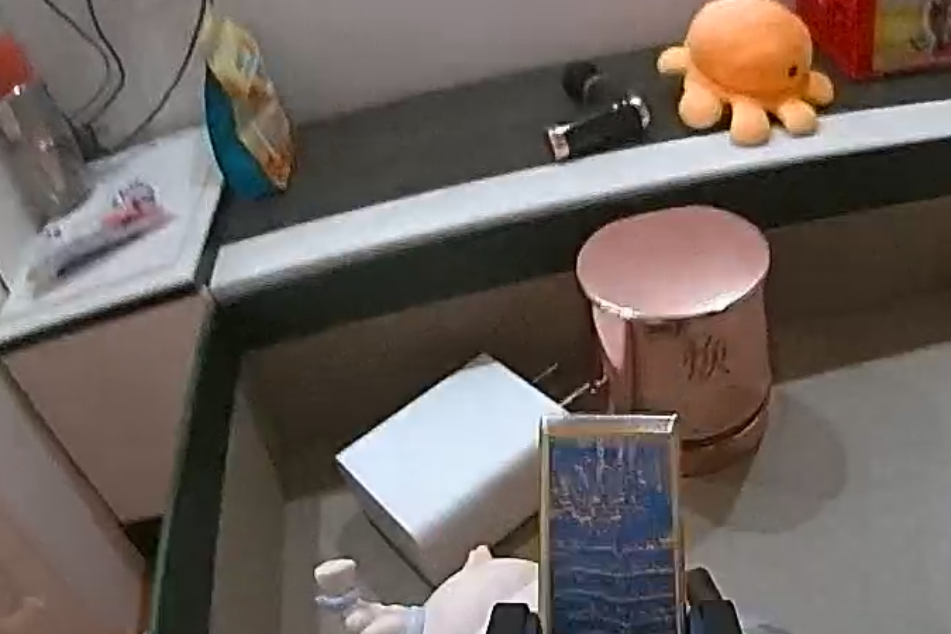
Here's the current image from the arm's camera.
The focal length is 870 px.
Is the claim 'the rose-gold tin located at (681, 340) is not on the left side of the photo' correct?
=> yes
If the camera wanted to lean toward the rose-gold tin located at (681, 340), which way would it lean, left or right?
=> right
